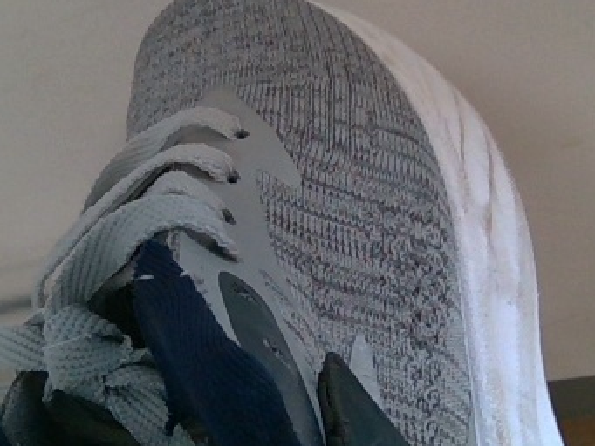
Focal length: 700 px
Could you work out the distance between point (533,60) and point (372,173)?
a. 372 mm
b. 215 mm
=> b
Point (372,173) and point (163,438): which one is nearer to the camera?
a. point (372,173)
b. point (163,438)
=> b
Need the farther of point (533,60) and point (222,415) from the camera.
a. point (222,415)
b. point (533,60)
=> b
